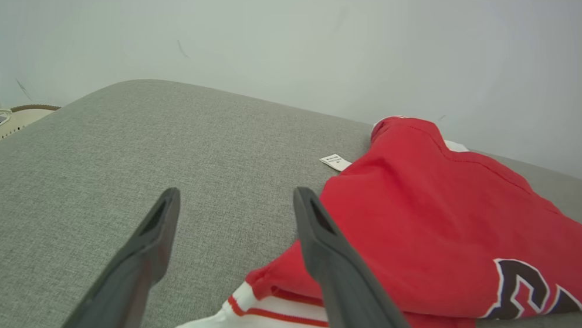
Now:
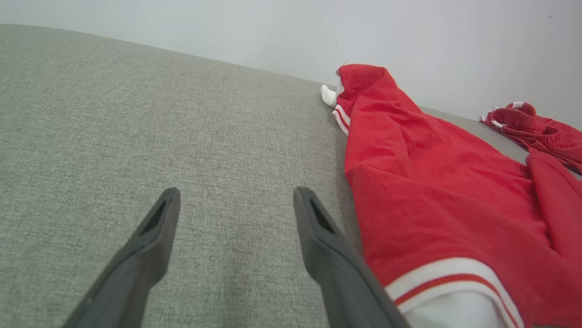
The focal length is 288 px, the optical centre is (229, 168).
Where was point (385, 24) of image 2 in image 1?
[494, 80]
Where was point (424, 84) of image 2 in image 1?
[538, 140]
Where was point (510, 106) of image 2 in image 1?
out of view
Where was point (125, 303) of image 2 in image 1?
on the gripper
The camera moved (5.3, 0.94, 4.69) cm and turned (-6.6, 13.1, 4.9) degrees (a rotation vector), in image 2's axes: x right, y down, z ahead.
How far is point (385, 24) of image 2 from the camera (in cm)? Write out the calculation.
Same point in image 1: (494, 80)
Lens distortion: too large to triangulate
Depth ≈ 52.4 cm
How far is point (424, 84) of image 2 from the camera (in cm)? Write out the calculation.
Same point in image 1: (538, 140)
Lens distortion: too large to triangulate
Depth ≈ 59.6 cm
